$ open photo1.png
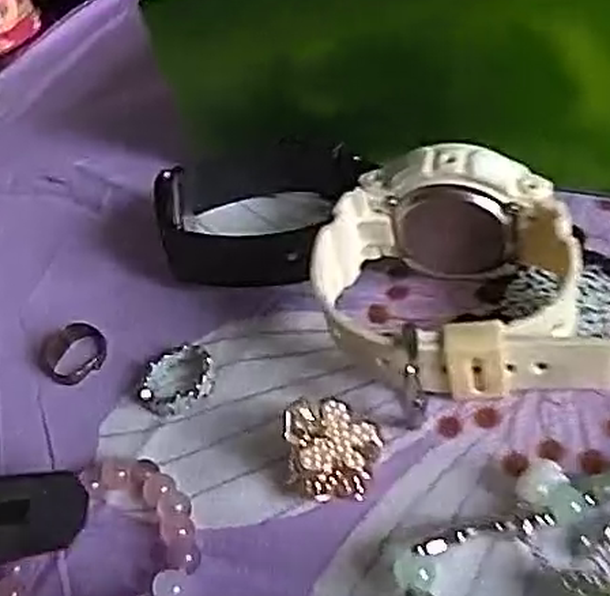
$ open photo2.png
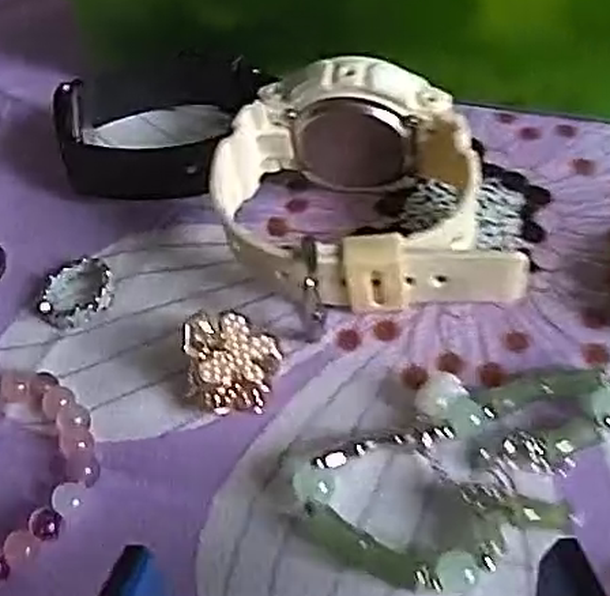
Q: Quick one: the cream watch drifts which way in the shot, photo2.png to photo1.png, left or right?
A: right
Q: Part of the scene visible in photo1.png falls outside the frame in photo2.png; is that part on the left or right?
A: left
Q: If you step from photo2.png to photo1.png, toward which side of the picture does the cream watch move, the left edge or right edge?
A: right edge
